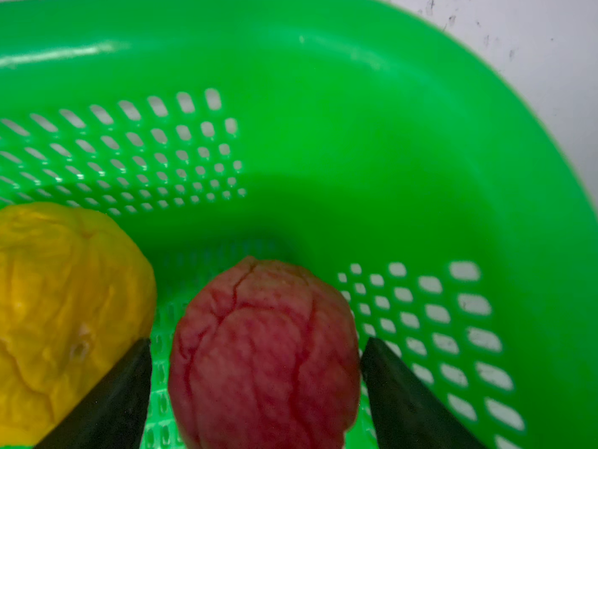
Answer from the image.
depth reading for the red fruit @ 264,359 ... 0.075 m.
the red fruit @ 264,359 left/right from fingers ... 0.002 m to the right.
